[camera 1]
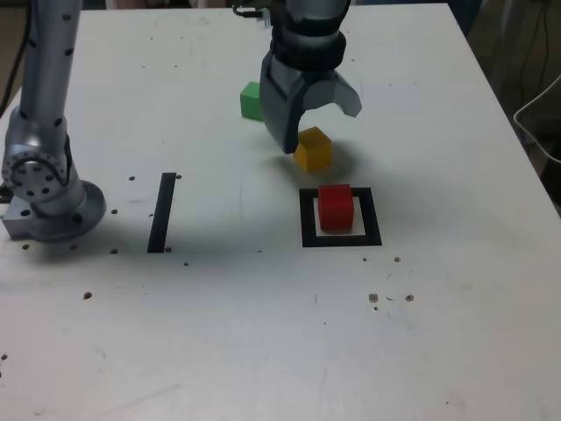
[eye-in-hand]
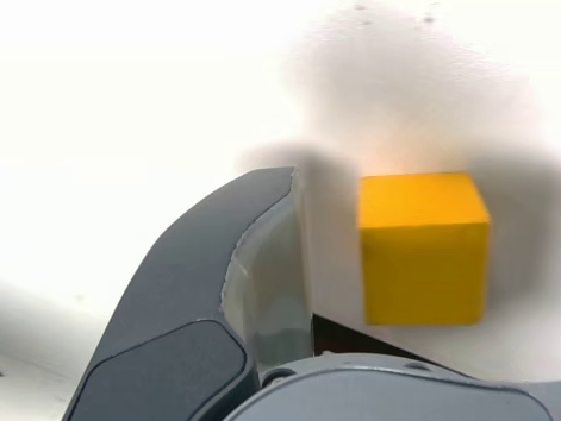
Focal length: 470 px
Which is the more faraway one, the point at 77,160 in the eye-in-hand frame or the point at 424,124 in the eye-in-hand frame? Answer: point at 77,160 in the eye-in-hand frame
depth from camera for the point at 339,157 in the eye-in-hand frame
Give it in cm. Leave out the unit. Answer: 17.7
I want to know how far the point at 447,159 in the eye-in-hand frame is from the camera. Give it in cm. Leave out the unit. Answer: 17.0
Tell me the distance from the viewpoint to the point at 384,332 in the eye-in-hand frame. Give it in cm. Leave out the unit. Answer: 21.3
